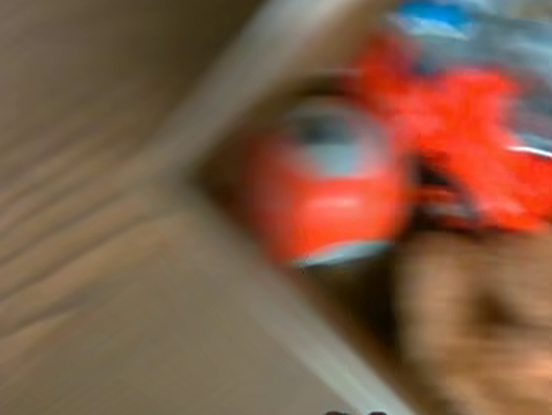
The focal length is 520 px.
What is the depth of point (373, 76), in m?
0.179
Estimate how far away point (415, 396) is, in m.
0.189
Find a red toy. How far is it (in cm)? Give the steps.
Pixel: (512, 183)
Edge pixels: (371, 45), (548, 223)
Size in the image = √((548 - 371)² + (223 - 45)²) = 251 px
Real size ≈ 8.7 cm
Distance from the camera = focal length · real size / size in the image = 520 · 8.7 / 251 = 18.0 cm
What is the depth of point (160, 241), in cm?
25.1
